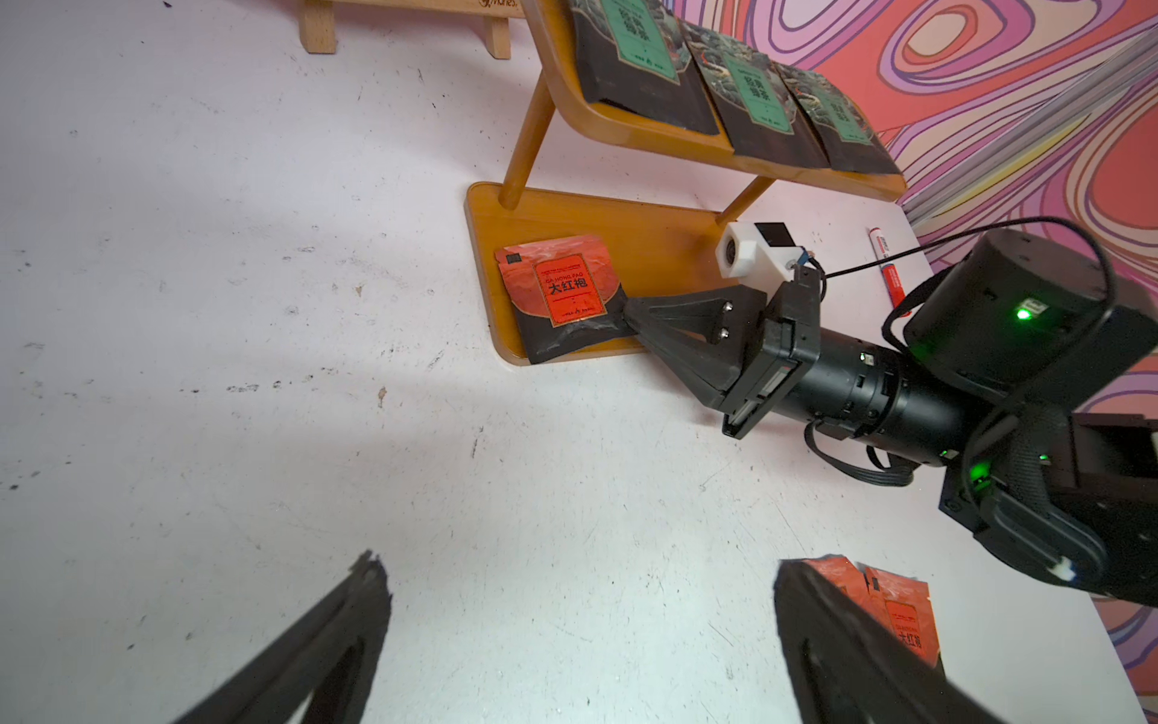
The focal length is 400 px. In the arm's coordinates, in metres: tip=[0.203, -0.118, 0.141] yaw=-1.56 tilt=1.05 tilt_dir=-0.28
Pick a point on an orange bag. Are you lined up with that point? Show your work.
Orange bag: at (564, 292)
Spot straight below the gripper: (462, 592)
Gap right in the image: about 0.039 m
Gap up in the image: about 0.165 m
Image right, in the arm's axes = (cos(yaw), sin(yaw)) = (cos(-1.56), sin(-1.56)) = (0.011, -1.000)
Image up, in the arm's axes = (-sin(yaw), cos(yaw)) = (1.000, 0.011)
Move = gap right * image right + gap up * image up = 0.039 * (0.011, -1.000) + 0.165 * (1.000, 0.011) = (0.165, -0.037) m
New position = tip + move = (0.203, -0.118) + (0.165, -0.037) = (0.368, -0.155) m
Length of the move = sqrt(0.165^2 + (-0.037)^2) = 0.169 m
Lined up (within 0.02 m)? 0.169 >= 0.02, so no
